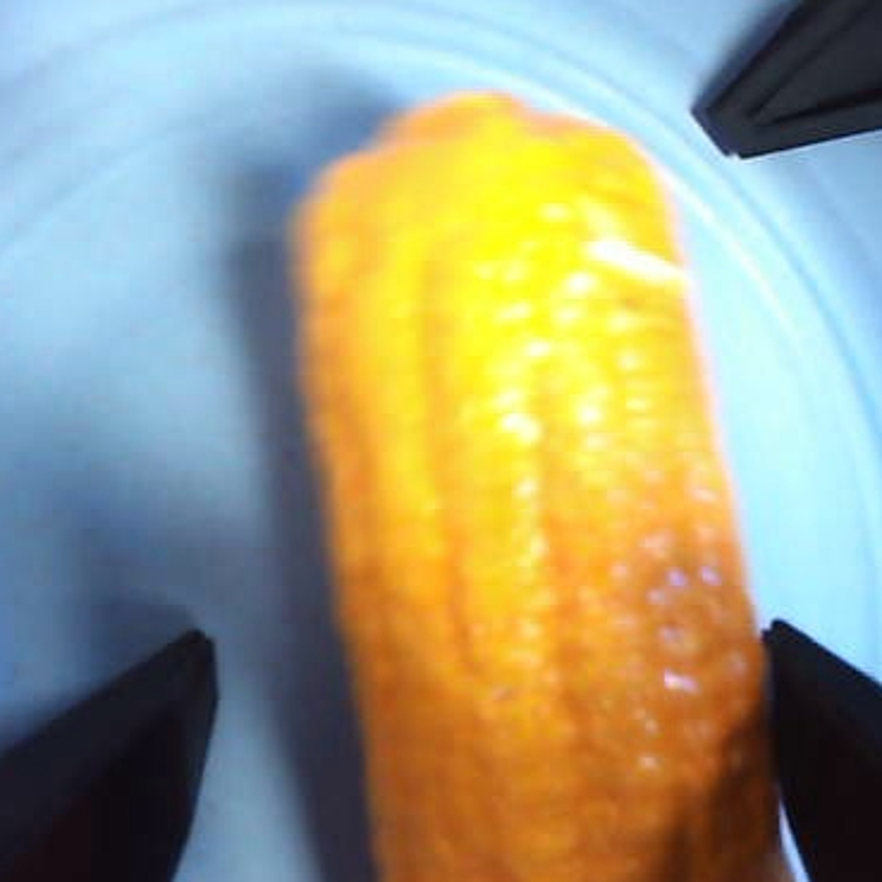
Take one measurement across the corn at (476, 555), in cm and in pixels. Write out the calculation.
True size ≈ 4.4 cm
Opposite edges: (333, 577), (733, 516)
Apparent size = √((733 - 333)² + (577 - 516)²) = 405 px
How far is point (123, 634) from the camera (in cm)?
13.7
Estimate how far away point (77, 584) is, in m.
0.135
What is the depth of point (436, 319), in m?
0.110
